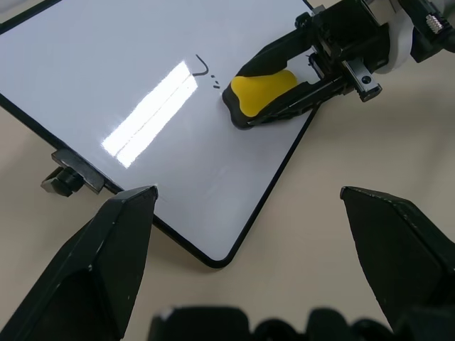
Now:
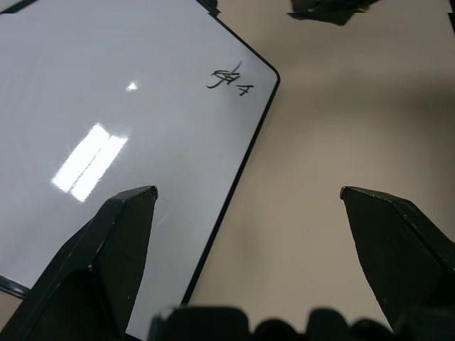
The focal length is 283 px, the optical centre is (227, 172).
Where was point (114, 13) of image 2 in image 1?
out of view
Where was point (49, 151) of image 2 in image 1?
[142, 91]
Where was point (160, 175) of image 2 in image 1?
[230, 127]
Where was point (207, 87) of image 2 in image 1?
hidden
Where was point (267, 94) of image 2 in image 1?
hidden
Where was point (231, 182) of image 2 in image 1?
[291, 146]
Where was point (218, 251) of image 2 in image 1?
[272, 204]
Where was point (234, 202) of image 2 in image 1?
[291, 164]
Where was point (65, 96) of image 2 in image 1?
[157, 44]
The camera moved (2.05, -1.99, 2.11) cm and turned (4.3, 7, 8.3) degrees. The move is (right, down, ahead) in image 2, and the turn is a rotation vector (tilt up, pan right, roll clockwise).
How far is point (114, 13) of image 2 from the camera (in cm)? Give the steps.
Same point in image 1: out of view, so can't triangulate
Estimated depth ≈ 24.9 cm
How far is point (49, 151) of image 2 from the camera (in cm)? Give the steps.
Same point in image 1: (142, 91)
Lens distortion: small
Corrected for the turn = (142, 91) rotated by (-4.3, -7, -8.3) degrees = (95, 126)
Parallax in x = 95 − 49 = 46 px
Pixels from centre = 95 − 227 = -132 px
Depth = (focal length × move right − pixels from centre × move ahead) / parallax = (283 × 2.05 − (-132) × 2.11) / 46 = (580.15 − (-278.52)) / 46 = 858.67 / 46 = 18.7 cm
